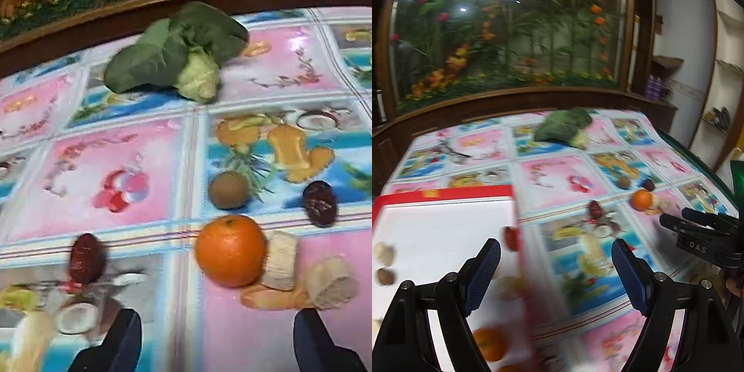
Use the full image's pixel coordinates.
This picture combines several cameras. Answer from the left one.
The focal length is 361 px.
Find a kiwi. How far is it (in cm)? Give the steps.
Pixel: (228, 189)
Edge pixels: (208, 198), (249, 184)
Apparent size = √((249 - 208)² + (198 - 184)²) = 43 px
True size ≈ 2.3 cm
Depth = focal length × true size / apparent size = 361 × 2.3 / 43 = 19.3 cm
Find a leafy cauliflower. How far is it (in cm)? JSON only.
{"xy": [186, 54], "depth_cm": 27.2}
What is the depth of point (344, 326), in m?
0.14
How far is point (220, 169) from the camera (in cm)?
22.3
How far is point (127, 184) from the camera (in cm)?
22.8
